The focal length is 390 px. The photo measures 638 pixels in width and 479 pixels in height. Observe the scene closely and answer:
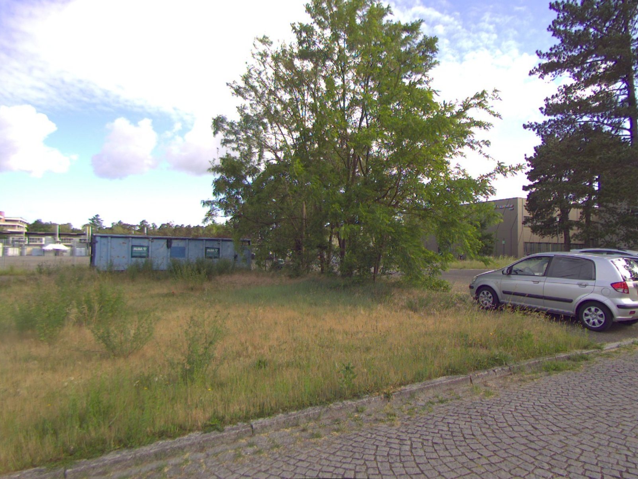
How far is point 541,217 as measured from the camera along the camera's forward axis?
162 ft

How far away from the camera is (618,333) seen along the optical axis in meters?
7.29

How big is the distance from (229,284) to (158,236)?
6.84m

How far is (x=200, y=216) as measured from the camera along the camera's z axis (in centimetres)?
1405

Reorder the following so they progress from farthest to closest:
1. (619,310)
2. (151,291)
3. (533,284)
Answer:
1. (151,291)
2. (533,284)
3. (619,310)

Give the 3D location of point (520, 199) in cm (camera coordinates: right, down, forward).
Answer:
(3271, -619, 6266)

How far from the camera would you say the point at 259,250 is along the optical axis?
13.8 metres

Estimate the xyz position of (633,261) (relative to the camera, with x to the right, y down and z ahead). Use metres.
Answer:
(6.65, 0.44, 8.05)

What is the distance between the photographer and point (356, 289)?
35.0ft

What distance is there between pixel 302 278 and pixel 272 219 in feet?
11.4

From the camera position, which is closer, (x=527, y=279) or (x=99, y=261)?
(x=527, y=279)

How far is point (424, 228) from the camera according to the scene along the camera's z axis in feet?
44.2

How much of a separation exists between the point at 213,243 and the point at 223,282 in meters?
5.26

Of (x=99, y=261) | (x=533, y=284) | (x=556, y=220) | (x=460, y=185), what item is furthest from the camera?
(x=556, y=220)

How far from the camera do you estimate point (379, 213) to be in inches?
362

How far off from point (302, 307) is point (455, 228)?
4.66m

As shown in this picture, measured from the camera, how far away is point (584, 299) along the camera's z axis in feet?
25.3

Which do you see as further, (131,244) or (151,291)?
(131,244)

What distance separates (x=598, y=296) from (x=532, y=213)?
52.2m

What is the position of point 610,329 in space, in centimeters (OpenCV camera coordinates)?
(573, 169, 749)

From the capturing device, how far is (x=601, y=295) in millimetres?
7446

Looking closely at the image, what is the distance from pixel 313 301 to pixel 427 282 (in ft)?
12.7

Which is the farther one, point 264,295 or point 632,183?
point 632,183
